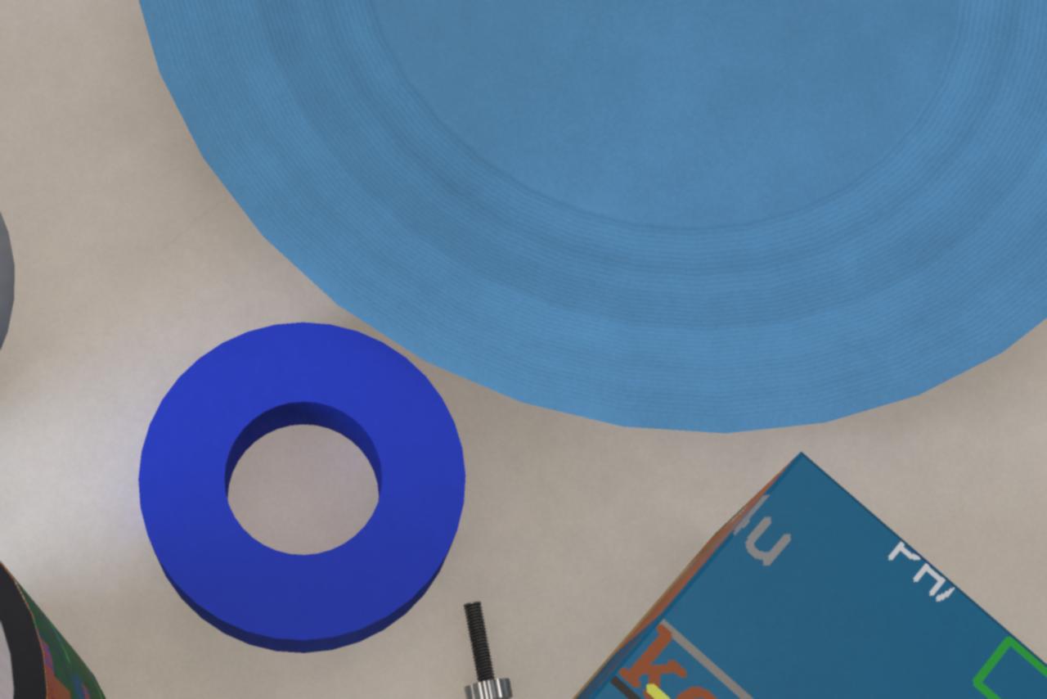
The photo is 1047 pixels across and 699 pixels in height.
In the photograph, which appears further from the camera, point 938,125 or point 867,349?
point 938,125

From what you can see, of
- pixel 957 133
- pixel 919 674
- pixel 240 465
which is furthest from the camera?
pixel 957 133

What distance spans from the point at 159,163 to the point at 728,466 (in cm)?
14.3

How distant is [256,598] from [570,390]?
0.08 m

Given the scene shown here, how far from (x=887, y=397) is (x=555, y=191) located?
87mm

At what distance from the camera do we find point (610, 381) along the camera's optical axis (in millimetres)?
402

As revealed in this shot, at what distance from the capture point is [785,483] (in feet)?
1.11

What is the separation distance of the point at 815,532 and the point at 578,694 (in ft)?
0.24

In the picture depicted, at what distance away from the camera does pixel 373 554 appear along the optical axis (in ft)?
1.27

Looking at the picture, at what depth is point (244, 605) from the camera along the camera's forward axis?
1.247ft

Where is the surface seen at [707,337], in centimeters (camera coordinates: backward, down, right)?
(-41.2, -0.3, 4.0)

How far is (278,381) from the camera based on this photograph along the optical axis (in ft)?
1.29

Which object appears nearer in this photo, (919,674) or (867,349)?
(919,674)

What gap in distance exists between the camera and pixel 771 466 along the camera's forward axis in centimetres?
42.1

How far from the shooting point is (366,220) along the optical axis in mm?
410

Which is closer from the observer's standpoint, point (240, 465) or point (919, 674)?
point (919, 674)

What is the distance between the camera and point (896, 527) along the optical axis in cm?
42.0

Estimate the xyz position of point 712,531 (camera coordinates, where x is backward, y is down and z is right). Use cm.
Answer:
(-41.5, 4.0, 4.1)

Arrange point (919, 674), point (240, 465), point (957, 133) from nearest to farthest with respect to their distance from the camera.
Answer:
point (919, 674)
point (240, 465)
point (957, 133)

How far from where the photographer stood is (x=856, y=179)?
0.44 m

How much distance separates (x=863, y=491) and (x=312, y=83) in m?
0.15

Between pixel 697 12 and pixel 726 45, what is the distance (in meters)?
0.01

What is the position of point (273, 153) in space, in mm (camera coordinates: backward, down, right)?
(-410, -42, -54)
